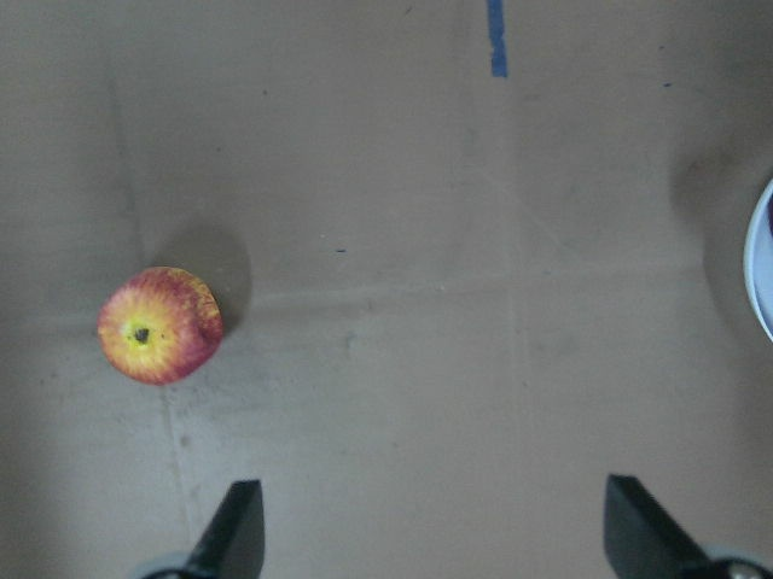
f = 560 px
### How wide is the paler apple, for grasping purposes?
Close to 2.8 inches.

### Work out how far the paler apple is from the camera's viewpoint.
About 12.6 inches from the camera.

